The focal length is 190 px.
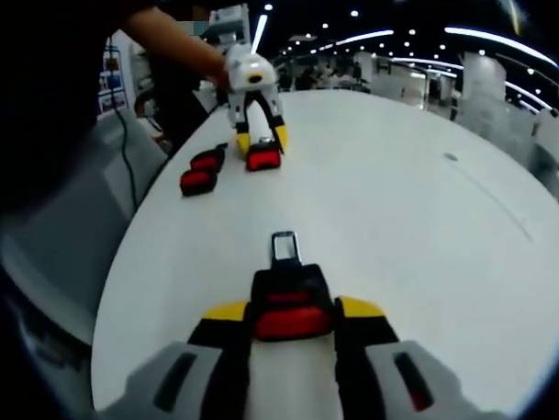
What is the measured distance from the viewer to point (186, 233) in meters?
0.198

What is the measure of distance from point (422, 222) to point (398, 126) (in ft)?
1.370

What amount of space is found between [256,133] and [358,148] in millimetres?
257

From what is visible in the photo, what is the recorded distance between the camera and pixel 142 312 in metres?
0.123

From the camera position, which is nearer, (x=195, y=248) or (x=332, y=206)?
(x=195, y=248)

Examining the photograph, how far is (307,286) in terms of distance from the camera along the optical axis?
0.368ft

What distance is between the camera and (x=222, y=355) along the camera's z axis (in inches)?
2.13

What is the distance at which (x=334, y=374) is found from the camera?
0.265 ft

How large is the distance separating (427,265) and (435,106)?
19.049 feet

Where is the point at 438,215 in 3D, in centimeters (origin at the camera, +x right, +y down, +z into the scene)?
(18.7, 0.5, 17.3)

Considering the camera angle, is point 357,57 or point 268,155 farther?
point 357,57

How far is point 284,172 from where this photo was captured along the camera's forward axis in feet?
0.915

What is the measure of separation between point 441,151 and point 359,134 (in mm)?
204

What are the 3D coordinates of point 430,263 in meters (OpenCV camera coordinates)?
(0.134, 0.047, 0.130)

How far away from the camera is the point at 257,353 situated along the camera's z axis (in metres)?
0.099

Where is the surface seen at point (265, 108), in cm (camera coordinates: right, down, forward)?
(-2.6, -18.0, 31.3)

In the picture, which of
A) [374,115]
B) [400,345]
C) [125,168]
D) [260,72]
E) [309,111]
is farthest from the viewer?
[309,111]

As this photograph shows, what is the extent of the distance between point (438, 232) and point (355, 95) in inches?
49.13

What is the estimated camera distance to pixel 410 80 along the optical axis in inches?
141.38

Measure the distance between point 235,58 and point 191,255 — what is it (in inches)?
11.18

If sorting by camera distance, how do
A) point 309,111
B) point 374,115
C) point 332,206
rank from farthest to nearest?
1. point 309,111
2. point 374,115
3. point 332,206

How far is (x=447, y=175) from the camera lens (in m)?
0.236

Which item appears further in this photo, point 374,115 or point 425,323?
point 374,115
